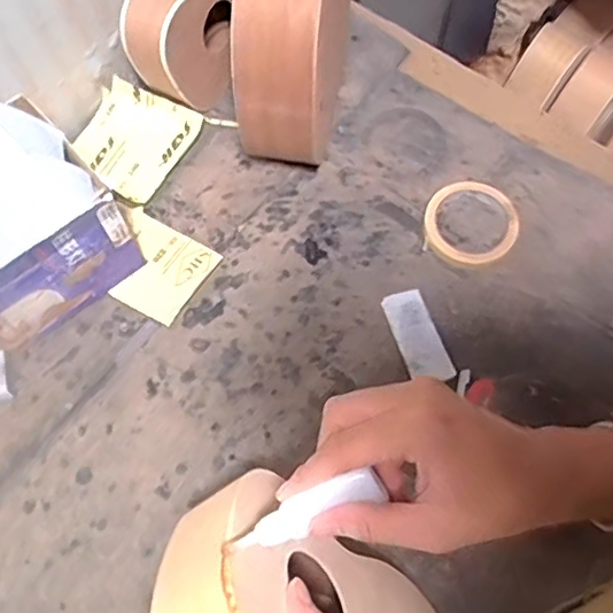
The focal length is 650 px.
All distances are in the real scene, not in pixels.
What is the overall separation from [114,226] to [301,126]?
201 millimetres

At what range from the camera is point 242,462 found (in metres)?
0.627

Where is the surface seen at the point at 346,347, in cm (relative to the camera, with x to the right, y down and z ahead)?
(4.1, 4.2, 66.7)

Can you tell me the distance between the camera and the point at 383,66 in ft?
2.595

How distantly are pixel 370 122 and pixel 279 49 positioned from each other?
0.684 ft

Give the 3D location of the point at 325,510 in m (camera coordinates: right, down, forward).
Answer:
(0.010, 0.109, 0.349)

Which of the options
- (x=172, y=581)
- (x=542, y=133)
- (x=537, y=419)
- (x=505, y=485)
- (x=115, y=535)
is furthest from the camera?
(x=542, y=133)

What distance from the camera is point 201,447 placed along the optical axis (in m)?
0.627

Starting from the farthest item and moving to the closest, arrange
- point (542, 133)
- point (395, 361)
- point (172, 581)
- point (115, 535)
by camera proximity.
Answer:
point (542, 133) > point (395, 361) > point (115, 535) > point (172, 581)

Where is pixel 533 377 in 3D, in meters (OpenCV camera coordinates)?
(0.226, 0.070, 0.649)

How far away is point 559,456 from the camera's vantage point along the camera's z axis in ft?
1.128

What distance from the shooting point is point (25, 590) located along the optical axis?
0.580m

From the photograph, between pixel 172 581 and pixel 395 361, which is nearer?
pixel 172 581

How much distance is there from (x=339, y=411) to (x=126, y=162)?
19.57 inches

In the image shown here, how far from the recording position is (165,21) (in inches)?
25.77

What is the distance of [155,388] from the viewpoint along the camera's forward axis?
0.651m

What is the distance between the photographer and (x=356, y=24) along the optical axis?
31.91 inches

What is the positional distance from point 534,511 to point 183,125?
23.05 inches

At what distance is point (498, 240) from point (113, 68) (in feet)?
1.580

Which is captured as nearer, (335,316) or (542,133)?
(335,316)

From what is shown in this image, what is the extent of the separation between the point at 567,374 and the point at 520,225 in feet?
0.542

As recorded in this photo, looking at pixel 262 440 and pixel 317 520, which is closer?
pixel 317 520

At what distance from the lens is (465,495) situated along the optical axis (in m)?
0.321
